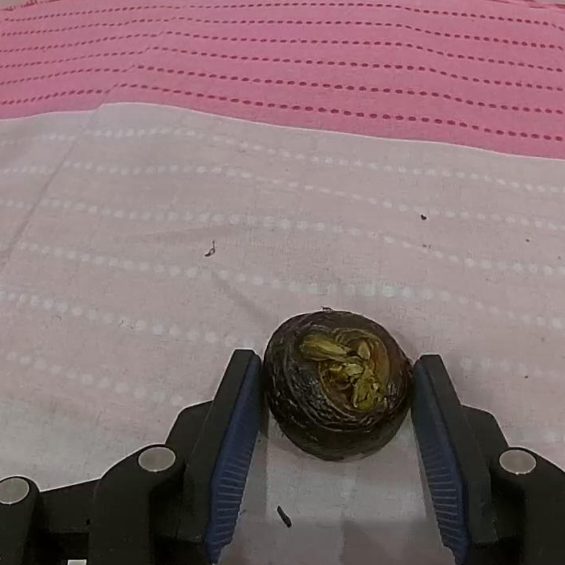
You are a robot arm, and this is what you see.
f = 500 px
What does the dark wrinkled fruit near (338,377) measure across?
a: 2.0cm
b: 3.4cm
b
